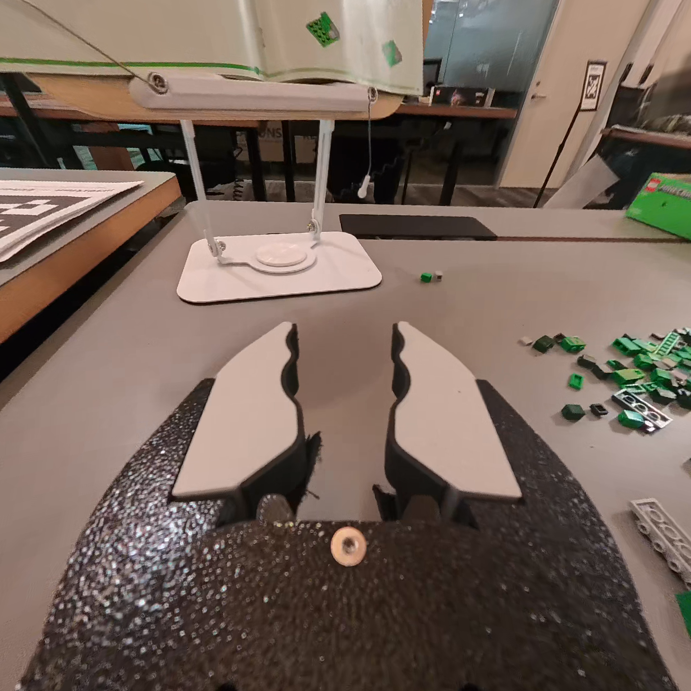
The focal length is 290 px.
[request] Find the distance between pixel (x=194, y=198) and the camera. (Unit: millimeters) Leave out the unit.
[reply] 1865
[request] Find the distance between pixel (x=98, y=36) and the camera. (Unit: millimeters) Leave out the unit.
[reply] 181
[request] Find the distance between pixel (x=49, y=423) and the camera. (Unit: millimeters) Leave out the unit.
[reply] 185
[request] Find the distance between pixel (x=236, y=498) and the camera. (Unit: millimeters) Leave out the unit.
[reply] 62
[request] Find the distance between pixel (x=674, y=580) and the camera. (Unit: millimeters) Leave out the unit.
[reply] 139
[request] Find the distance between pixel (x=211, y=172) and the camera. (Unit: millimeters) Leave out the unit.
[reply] 1821
